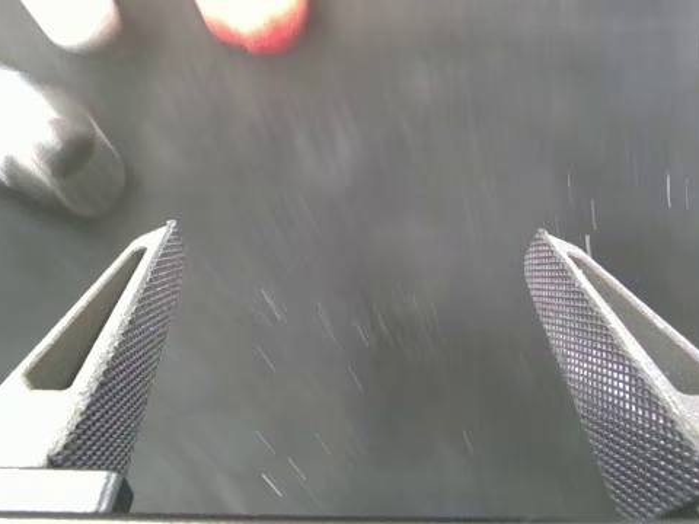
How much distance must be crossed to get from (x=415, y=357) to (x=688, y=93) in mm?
228

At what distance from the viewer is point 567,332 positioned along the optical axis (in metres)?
0.12

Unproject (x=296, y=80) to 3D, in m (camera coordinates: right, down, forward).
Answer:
(-0.033, -0.112, 0.293)

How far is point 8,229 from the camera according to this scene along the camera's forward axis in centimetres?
24.6

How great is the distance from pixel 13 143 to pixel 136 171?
0.06 meters

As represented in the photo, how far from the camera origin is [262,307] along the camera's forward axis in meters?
0.23

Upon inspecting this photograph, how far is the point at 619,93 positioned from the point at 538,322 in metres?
0.16

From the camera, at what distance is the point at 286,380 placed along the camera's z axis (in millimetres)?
214

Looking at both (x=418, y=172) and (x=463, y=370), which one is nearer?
(x=463, y=370)

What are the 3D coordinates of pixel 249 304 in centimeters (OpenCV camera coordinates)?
(-4.9, 2.1, 22.9)

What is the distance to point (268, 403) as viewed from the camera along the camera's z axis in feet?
0.69

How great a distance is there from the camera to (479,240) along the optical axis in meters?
0.24

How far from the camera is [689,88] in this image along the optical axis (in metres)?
0.29

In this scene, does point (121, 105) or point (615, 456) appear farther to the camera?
point (121, 105)

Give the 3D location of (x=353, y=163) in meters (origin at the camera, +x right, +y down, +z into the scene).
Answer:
(0.002, -0.055, 0.266)

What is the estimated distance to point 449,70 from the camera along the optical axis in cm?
29.4

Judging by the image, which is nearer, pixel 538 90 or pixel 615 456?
pixel 615 456

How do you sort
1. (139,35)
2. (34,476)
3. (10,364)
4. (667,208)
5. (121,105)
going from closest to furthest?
(34,476) → (10,364) → (667,208) → (121,105) → (139,35)

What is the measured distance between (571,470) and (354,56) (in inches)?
10.06

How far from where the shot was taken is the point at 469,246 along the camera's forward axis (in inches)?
9.60

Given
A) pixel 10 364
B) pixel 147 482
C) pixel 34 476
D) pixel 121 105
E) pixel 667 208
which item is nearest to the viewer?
pixel 34 476

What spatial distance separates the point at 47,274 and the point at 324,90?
188 mm

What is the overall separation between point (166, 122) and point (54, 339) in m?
0.22
